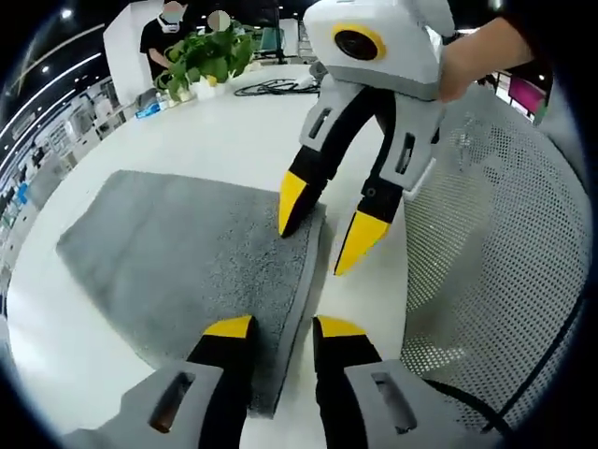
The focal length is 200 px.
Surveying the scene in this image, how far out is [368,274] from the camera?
0.477 ft

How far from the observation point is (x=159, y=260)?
5.66 inches

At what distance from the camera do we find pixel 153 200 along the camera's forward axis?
0.19 m

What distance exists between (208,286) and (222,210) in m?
0.07

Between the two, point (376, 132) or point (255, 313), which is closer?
point (255, 313)

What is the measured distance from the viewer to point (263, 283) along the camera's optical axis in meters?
0.13

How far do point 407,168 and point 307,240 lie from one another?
9.1cm

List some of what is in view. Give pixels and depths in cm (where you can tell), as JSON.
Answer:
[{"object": "white table", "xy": [234, 131], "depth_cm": 31.7}, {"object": "grey towel", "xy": [177, 253], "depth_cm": 14.9}, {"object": "potted plant", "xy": [201, 61]}, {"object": "black cable", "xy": [271, 86]}]

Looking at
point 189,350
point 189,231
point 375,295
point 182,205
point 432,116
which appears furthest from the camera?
point 182,205

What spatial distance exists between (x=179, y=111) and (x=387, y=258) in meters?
0.69

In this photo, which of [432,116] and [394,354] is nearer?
[432,116]

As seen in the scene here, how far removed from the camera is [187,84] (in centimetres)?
50.0

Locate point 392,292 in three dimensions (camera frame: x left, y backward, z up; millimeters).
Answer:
(-78, -134, -50)

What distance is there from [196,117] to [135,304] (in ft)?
1.53

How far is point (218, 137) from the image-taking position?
0.30m

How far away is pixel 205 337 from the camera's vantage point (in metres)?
0.07

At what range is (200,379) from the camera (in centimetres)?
4.6

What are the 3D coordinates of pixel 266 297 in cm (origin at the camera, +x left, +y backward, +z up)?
(1.7, -12.8, -4.7)
